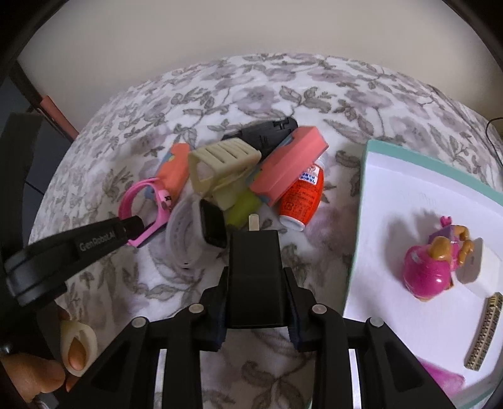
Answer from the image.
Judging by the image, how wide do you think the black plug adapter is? Width-wise, the black plug adapter comes in at 2.9 cm.
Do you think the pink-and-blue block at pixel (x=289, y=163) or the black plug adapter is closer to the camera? In this photo, of the pink-and-blue block at pixel (x=289, y=163) and the black plug adapter, the one closer to the camera is the black plug adapter.
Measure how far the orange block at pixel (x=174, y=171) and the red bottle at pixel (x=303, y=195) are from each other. A string stretched from the orange block at pixel (x=174, y=171) to the red bottle would measure 12.2 cm.
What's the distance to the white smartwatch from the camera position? The depth of the white smartwatch is 13.0 cm.
